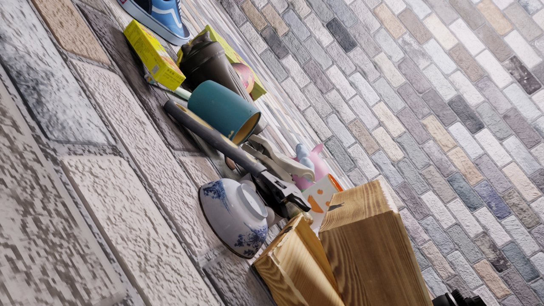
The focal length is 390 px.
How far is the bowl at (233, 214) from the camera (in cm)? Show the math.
Edge pixels: (204, 184), (253, 257)
Actual size ~ 11.3 cm
Apparent size = sqrt((253 - 204)**2 + (257 - 184)**2) = 88 px
Distance from the camera = focal length * actual size / apparent size = 390 * 11.3 / 88 = 50.1 cm
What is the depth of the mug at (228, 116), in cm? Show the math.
Edge pixels: (195, 88), (253, 131)
Actual size ~ 12.2 cm
Apparent size = sqrt((253 - 195)**2 + (131 - 88)**2) = 72 px
Distance from the camera = focal length * actual size / apparent size = 390 * 12.2 / 72 = 66.1 cm
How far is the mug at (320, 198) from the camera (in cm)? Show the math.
Edge pixels: (338, 182), (310, 227)
Actual size ~ 11.2 cm
Apparent size = sqrt((338 - 310)**2 + (227 - 182)**2) = 53 px
Distance from the camera = focal length * actual size / apparent size = 390 * 11.2 / 53 = 82.4 cm
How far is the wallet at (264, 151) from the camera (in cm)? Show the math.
Edge pixels: (252, 135), (284, 170)
Actual size ~ 10.8 cm
Apparent size = sqrt((284 - 252)**2 + (170 - 135)**2) = 47 px
Distance from the camera = focal length * actual size / apparent size = 390 * 10.8 / 47 = 89.6 cm
